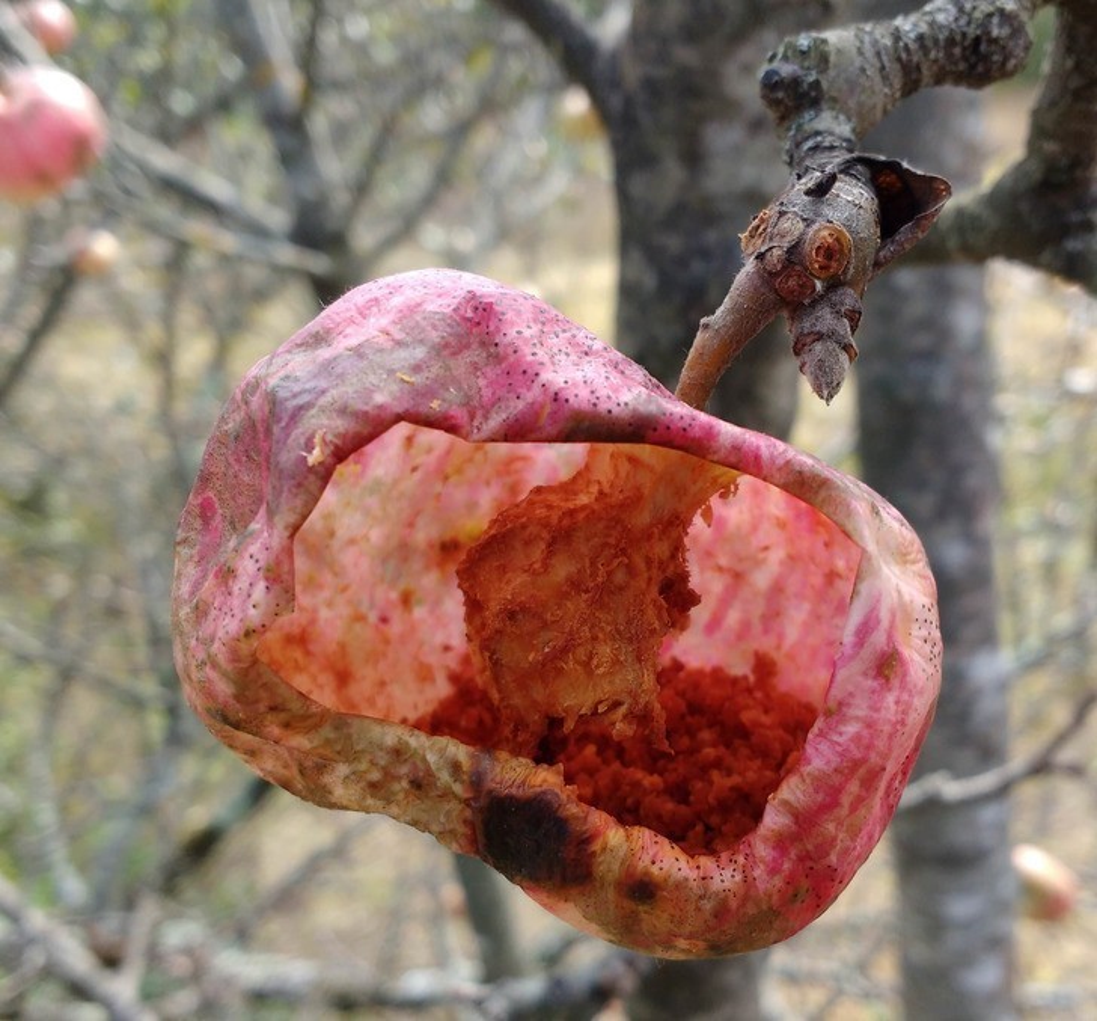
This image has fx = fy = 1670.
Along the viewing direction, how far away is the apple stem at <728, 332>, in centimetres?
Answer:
Maybe 14.2 cm.
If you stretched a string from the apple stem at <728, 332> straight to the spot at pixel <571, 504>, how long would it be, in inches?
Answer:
It's about 1.4 in.
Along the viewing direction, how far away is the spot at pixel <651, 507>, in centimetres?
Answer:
The depth is 16.8 cm.
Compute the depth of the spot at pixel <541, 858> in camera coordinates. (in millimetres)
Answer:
Looks like 152 mm.
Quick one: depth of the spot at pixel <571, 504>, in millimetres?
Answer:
It's roughly 172 mm from the lens.
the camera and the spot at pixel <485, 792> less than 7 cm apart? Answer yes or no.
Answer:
no
